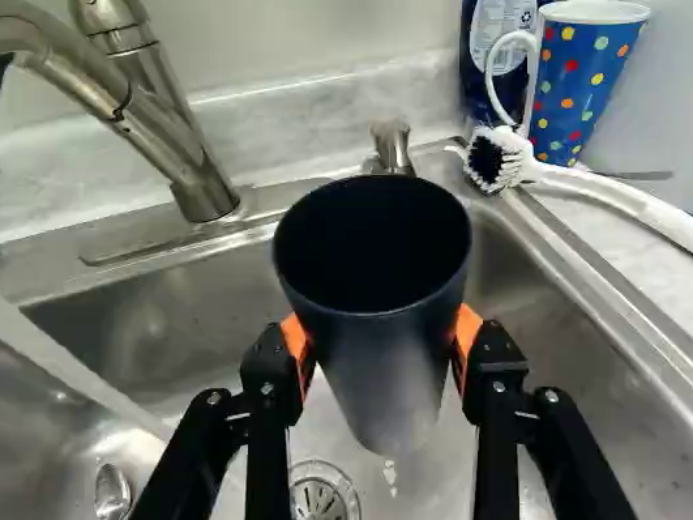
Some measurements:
the spot at <691, 62> z-depth: 0.209 m
extra depth of the spot at <461, 105> over the spot at <174, 145>: 0.144 m
the spot at <206, 319> to the spot at <214, 28> straight line: 0.299 m
closer to camera (the spot at <43, 322> vs the spot at <620, 319>): the spot at <620, 319>
camera range to the spot at <206, 319>: 0.359 m
lens-to-spot at <214, 28> distance: 0.317 m
distance from the spot at <620, 319> to the spot at <174, 145>: 0.353 m
distance the spot at <43, 322> to the spot at <461, 105>: 0.509 m
